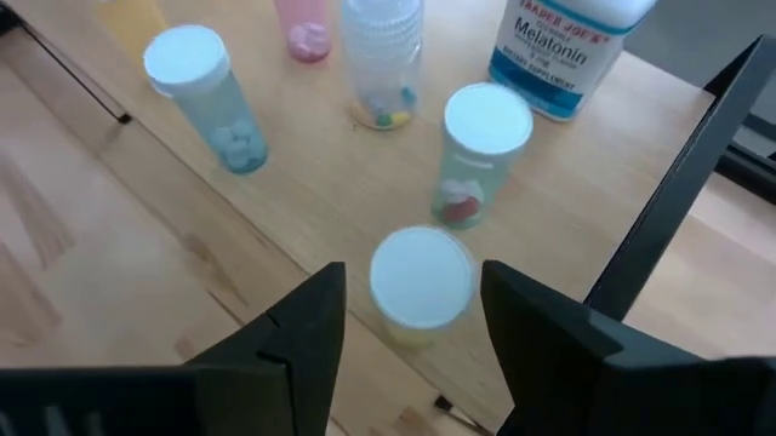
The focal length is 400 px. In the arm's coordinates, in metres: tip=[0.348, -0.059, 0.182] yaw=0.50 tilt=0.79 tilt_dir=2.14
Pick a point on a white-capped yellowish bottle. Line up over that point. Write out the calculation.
White-capped yellowish bottle: pixel (420, 286)
Going straight down, the gripper lands at: (425, 283)
Error right in the picture ≈ -0.002 m
Error up in the picture ≈ -0.004 m
Picture right, in the arm's axes = (cos(yaw), sin(yaw)) = (cos(0.50), sin(0.50)) = (0.878, 0.479)
Picture up, in the arm's axes = (-sin(yaw), cos(yaw)) = (-0.479, 0.878)
Move = error right × picture right + error up × picture up = -0.002 × (0.878, 0.479) + (-0.004) × (-0.479, 0.878) = (0.000, -0.004) m
Goal = tip + move = (0.348, -0.059) + (0.000, -0.004) = (0.348, -0.063) m
Length of the move = √(0.000² + (-0.004)²) = 0.004 m
Lined up before the move (within 0.02 m)? 0.004 < 0.02, so yes
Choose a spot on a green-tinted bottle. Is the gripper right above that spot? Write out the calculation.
Green-tinted bottle: pixel (479, 155)
Going straight down, the gripper lands at: (425, 283)
Error right in the picture ≈ 0.017 m
Error up in the picture ≈ 0.035 m
Picture right, in the arm's axes = (cos(yaw), sin(yaw)) = (cos(0.50), sin(0.50)) = (0.878, 0.479)
Picture up, in the arm's axes = (-sin(yaw), cos(yaw)) = (-0.479, 0.878)
Move = error right × picture right + error up × picture up = 0.017 × (0.878, 0.479) + 0.035 × (-0.479, 0.878) = (-0.002, 0.039) m
Goal = tip + move = (0.348, -0.059) + (-0.002, 0.039) = (0.346, -0.020) m
Length of the move = √((-0.002)² + 0.039²) = 0.039 m
Lined up (within 0.02 m)? 0.039 ≥ 0.02, so no
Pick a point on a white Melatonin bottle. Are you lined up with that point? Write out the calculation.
White Melatonin bottle: pixel (565, 51)
Going straight down, the gripper lands at: (425, 283)
Error right in the picture ≈ 0.060 m
Error up in the picture ≈ 0.097 m
Picture right, in the arm's axes = (cos(yaw), sin(yaw)) = (cos(0.50), sin(0.50)) = (0.878, 0.479)
Picture up, in the arm's axes = (-sin(yaw), cos(yaw)) = (-0.479, 0.878)
Move = error right × picture right + error up × picture up = 0.060 × (0.878, 0.479) + 0.097 × (-0.479, 0.878) = (0.006, 0.114) m
Goal = tip + move = (0.348, -0.059) + (0.006, 0.114) = (0.354, 0.055) m
Length of the move = √(0.006² + 0.114²) = 0.114 m
Lined up (within 0.02 m)? 0.114 ≥ 0.02, so no
